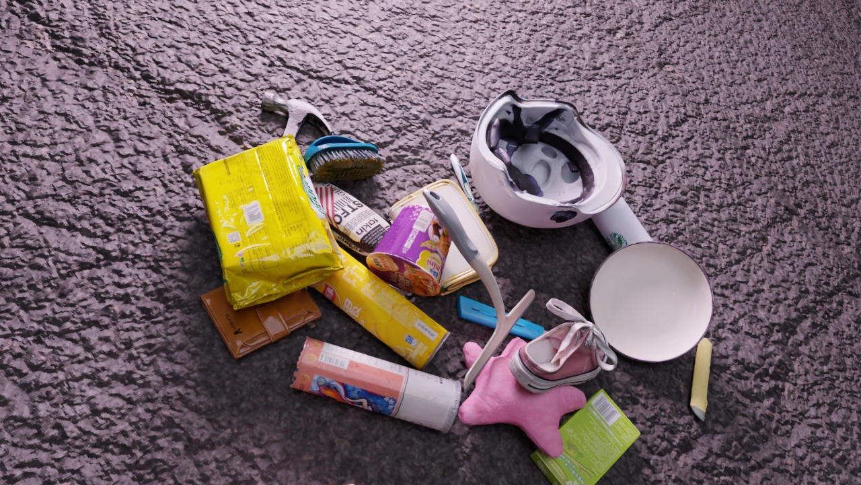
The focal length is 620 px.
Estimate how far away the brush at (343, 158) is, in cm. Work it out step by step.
Edge pixels: (306, 164), (383, 158)
Physical size across the view ≈ 12.2 cm
Size in the image = √((383 - 306)² + (164 - 158)²) = 77 px
Distance from the camera = focal length × physical size / size in the image = 620 × 12.2 / 77 = 98.2 cm
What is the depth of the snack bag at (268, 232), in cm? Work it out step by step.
Edge pixels: (239, 152), (291, 293)
Physical size across the view ≈ 20.4 cm
Size in the image = √((291 - 239)² + (293 - 152)²) = 150 px
Distance from the camera = focal length × physical size / size in the image = 620 × 20.4 / 150 = 84.3 cm
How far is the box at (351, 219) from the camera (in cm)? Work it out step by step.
Edge pixels: (313, 183), (385, 234)
Physical size across the view ≈ 13.1 cm
Size in the image = √((385 - 313)² + (234 - 183)²) = 88 px
Distance from the camera = focal length × physical size / size in the image = 620 × 13.1 / 88 = 92.3 cm
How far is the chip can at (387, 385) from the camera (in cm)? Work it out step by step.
Edge pixels: (297, 361), (457, 409)
Physical size across the view ≈ 22.0 cm
Size in the image = √((457 - 297)² + (409 - 361)²) = 167 px
Distance from the camera = focal length × physical size / size in the image = 620 × 22.0 / 167 = 81.7 cm
